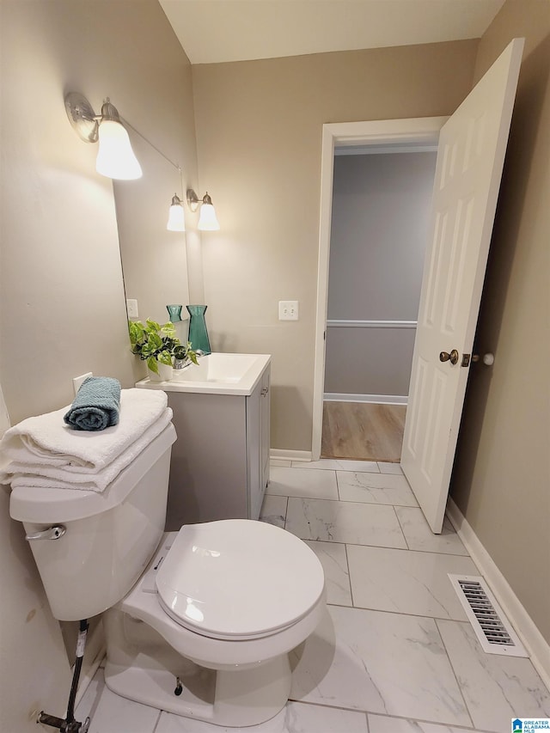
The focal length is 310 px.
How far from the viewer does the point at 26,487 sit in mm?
651

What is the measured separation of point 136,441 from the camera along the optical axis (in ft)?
2.54

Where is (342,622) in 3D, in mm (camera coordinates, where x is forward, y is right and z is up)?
(1159, 250, -949)

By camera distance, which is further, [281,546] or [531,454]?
[531,454]

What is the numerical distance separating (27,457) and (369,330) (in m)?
2.97

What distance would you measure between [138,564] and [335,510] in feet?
3.74

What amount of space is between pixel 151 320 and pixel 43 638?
3.44 ft

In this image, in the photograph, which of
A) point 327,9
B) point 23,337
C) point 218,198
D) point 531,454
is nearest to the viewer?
point 23,337

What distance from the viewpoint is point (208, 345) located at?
177 centimetres

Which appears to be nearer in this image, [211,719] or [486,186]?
[211,719]

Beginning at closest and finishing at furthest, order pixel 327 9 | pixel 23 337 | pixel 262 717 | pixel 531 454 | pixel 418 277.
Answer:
1. pixel 23 337
2. pixel 262 717
3. pixel 531 454
4. pixel 327 9
5. pixel 418 277

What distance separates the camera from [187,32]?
1.47 meters

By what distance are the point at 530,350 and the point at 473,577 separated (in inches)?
38.6

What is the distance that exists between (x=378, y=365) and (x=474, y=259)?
81.6 inches

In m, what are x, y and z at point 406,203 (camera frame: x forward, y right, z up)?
(2.85, 1.19, 1.49)

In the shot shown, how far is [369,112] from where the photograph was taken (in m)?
1.64

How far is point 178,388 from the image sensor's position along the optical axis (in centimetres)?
122

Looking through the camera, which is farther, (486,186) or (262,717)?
(486,186)

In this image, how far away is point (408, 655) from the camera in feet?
3.47

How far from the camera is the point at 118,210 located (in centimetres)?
110

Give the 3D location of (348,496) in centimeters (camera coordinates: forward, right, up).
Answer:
(183, 43, -76)

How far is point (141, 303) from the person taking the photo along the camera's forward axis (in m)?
1.28

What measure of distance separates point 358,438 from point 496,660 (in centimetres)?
154
